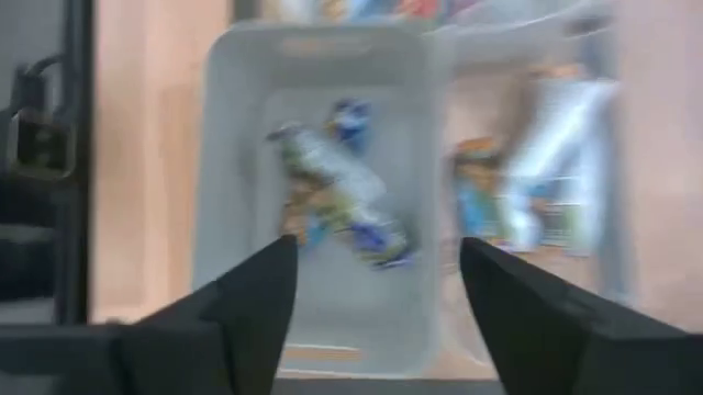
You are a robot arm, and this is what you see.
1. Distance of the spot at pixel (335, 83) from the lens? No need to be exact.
276 mm.
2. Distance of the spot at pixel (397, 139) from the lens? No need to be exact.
272 mm.
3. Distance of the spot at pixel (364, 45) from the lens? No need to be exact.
223 mm.
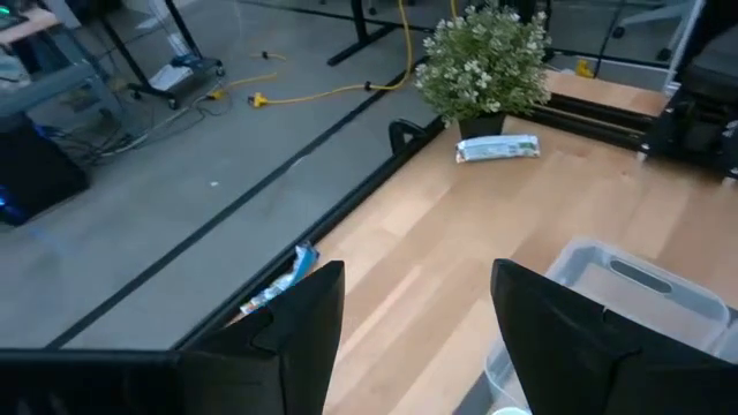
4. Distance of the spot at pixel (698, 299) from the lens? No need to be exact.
417 mm.
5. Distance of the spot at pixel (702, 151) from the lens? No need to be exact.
527 mm.
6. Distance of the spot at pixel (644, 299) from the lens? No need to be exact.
428 mm.
